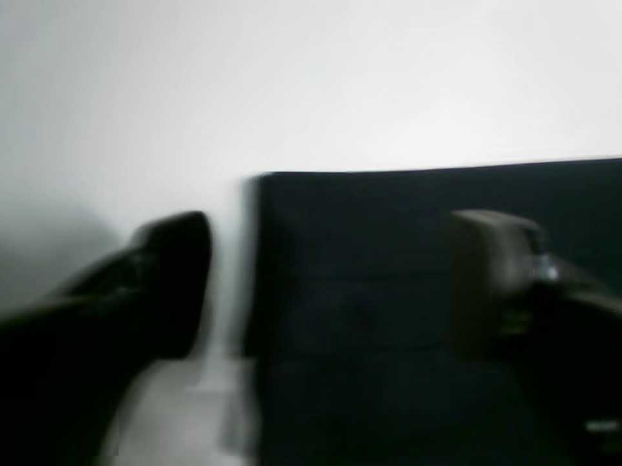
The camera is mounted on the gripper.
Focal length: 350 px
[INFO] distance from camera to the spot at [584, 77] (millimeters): 211
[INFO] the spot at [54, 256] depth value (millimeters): 236
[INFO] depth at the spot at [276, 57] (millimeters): 234
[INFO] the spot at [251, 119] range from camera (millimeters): 232
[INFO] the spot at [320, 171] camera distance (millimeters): 223
